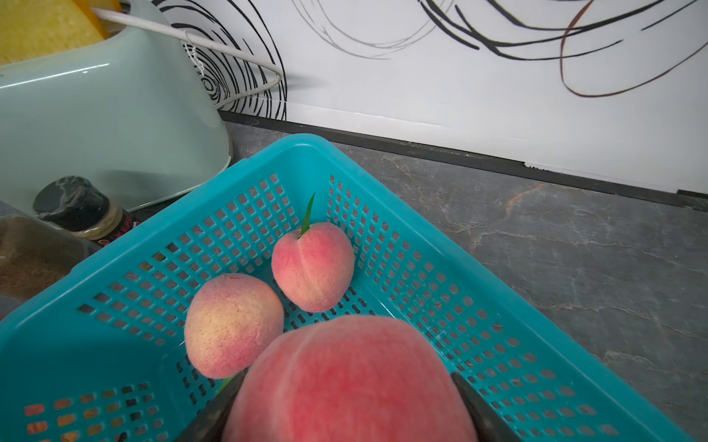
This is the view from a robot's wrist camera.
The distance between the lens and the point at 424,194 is 0.316 m.
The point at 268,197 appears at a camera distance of 0.232 m.
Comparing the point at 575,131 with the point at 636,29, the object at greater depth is the point at 575,131.
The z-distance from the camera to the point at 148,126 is 0.242 m.
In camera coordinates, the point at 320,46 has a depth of 0.338 m.
